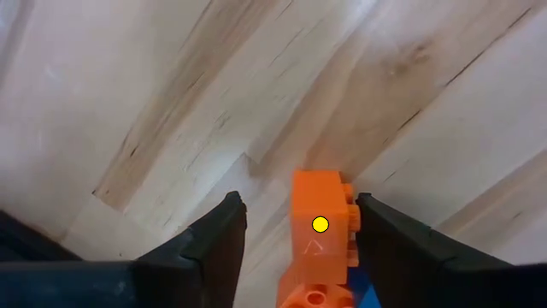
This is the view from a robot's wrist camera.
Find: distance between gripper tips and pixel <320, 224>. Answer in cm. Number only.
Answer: 2
